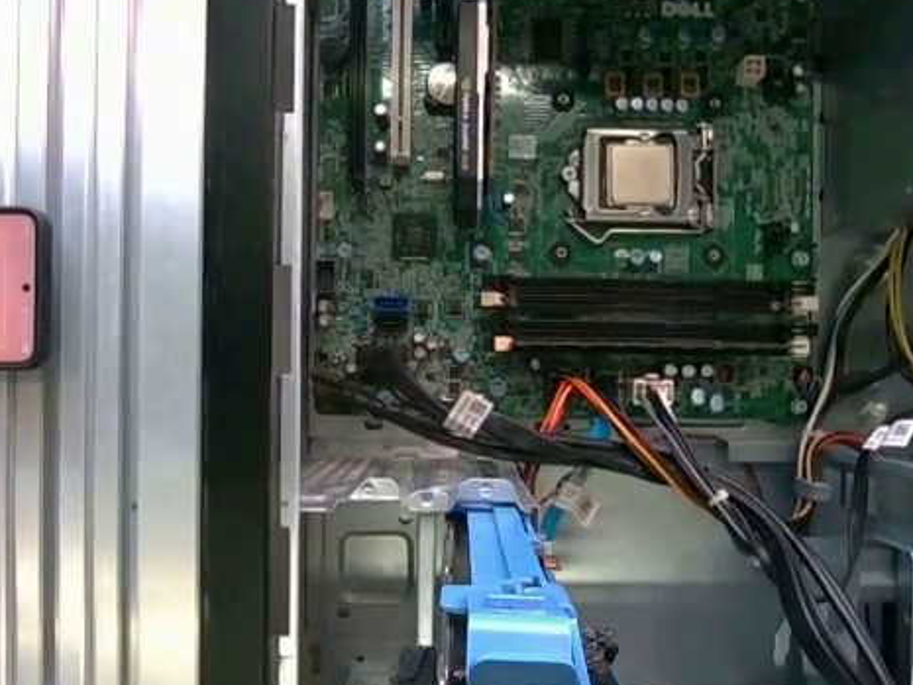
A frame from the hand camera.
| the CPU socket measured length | 7 cm |
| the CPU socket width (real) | 5 cm |
